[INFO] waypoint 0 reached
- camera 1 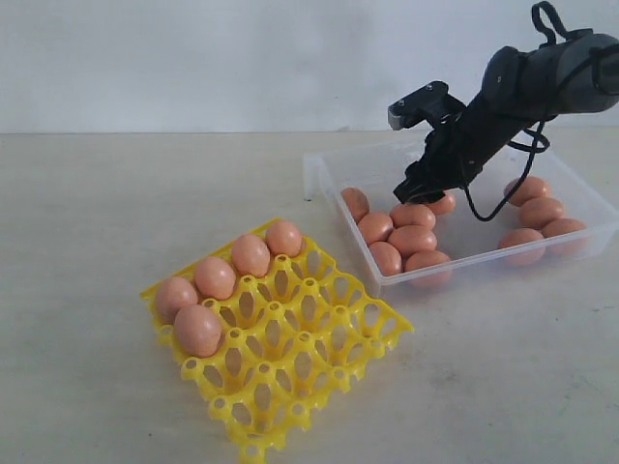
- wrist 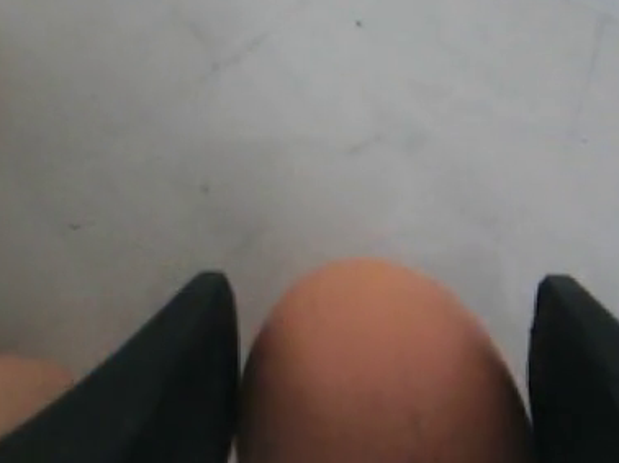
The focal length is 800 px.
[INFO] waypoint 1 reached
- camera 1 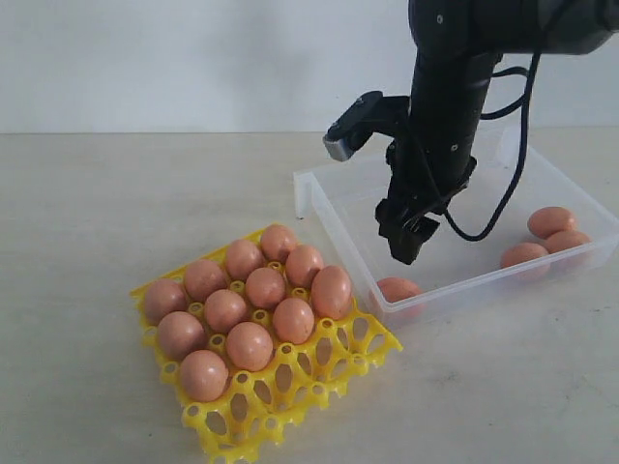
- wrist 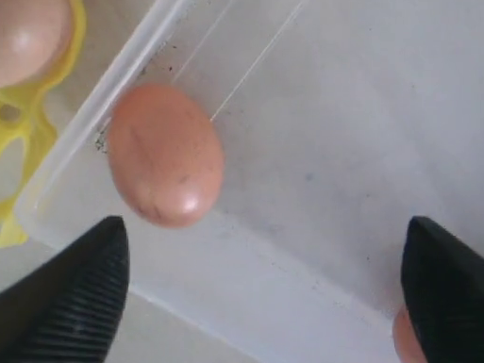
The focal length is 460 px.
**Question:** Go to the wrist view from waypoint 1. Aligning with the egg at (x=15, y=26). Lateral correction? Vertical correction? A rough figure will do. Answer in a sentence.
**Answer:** Translate 7 centimetres to the left and 5 centimetres up.

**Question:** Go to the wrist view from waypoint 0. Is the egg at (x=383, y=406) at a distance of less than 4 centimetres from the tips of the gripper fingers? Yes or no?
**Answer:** yes

